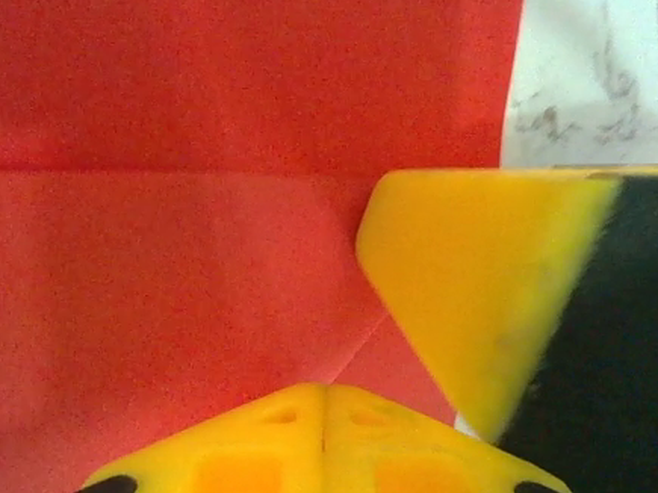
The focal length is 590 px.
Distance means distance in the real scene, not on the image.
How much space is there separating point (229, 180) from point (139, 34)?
0.02 m

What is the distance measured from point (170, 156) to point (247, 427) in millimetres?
36

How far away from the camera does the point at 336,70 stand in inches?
3.49

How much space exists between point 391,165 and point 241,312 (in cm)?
3.5

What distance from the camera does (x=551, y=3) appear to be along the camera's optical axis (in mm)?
114

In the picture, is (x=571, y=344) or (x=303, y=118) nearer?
(x=571, y=344)

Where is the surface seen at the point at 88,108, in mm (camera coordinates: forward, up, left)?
(69, 16, 29)

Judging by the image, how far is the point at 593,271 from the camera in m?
0.07

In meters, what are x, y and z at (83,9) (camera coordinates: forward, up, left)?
(0.067, 0.027, 0.028)

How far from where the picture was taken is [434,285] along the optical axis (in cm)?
8.1

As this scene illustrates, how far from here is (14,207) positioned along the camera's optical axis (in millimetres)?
67

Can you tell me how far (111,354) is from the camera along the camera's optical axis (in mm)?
78

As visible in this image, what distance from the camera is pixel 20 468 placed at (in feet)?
0.24

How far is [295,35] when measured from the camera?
0.08 meters

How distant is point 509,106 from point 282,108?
51 mm

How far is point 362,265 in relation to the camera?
95mm

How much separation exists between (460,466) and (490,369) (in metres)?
0.01

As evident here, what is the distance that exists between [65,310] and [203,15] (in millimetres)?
41

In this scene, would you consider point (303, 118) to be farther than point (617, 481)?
Yes

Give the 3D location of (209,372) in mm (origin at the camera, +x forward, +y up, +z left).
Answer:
(88, -19, 18)
